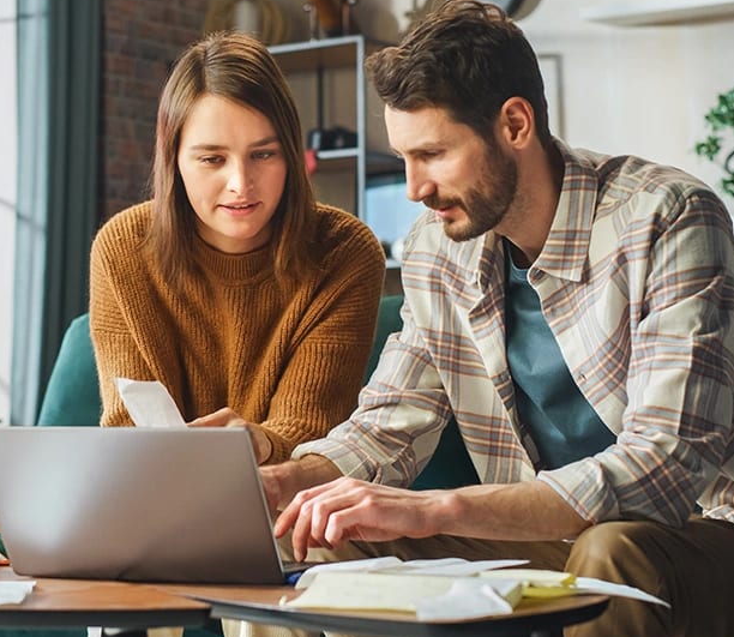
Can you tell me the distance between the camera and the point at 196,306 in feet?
7.74

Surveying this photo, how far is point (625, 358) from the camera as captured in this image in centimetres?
179

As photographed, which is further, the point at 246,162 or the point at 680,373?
the point at 246,162

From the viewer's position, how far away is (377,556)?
1.80 meters

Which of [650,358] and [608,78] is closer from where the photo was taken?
[650,358]

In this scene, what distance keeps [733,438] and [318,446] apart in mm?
550

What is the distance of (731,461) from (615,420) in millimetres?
153

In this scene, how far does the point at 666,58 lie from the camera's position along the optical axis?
189 inches

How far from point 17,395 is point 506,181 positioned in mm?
3171

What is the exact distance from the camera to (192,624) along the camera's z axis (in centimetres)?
124

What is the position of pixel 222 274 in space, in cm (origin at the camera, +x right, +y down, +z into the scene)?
(-25, -8, 236)

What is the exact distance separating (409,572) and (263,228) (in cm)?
117

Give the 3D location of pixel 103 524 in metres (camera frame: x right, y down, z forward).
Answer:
(-0.27, 0.21, 1.40)

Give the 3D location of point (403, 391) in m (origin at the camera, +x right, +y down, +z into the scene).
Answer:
(0.05, 0.11, 2.00)

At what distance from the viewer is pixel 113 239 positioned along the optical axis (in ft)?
7.86

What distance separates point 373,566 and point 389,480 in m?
0.63

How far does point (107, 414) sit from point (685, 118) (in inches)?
119

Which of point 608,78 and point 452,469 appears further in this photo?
point 608,78

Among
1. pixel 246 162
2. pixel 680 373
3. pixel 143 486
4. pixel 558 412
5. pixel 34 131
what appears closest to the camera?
pixel 143 486

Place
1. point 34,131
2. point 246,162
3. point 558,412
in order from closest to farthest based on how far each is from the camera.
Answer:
point 558,412 → point 246,162 → point 34,131

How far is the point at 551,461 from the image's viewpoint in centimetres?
195

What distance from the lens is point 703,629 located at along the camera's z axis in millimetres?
1603

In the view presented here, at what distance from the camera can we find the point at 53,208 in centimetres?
479
